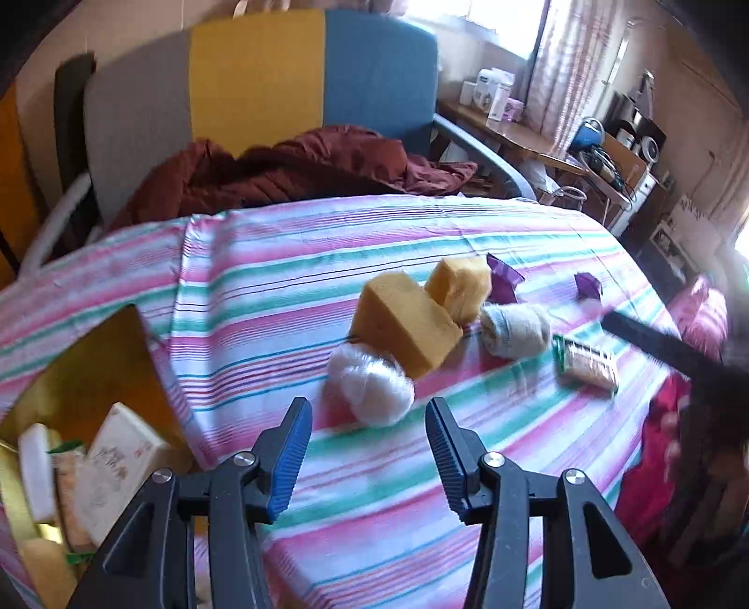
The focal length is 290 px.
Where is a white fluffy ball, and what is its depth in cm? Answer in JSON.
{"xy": [371, 386], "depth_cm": 19.2}
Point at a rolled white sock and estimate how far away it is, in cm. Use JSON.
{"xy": [515, 330], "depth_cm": 23.5}
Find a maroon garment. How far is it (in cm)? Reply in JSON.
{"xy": [290, 169], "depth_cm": 40.3}
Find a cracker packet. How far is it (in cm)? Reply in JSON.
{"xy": [584, 363], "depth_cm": 25.0}
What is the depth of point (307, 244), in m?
0.306
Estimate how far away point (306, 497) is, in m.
0.169
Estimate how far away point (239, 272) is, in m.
0.268
